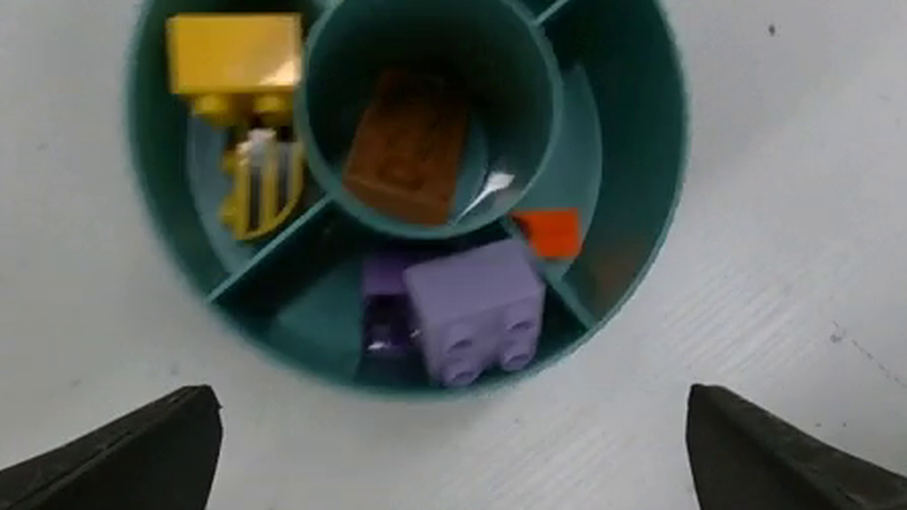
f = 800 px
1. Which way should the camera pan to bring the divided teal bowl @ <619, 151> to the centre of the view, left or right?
right
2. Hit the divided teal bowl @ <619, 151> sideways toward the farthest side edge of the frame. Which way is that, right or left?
left
